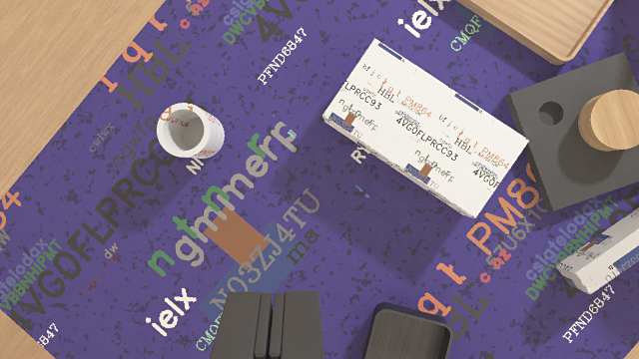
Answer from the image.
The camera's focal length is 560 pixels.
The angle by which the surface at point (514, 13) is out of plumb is 90°.
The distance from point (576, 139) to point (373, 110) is 17 cm.
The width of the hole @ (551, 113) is 2 cm.
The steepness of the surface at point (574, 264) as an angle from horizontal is 90°.
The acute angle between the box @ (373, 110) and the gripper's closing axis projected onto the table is 35°.
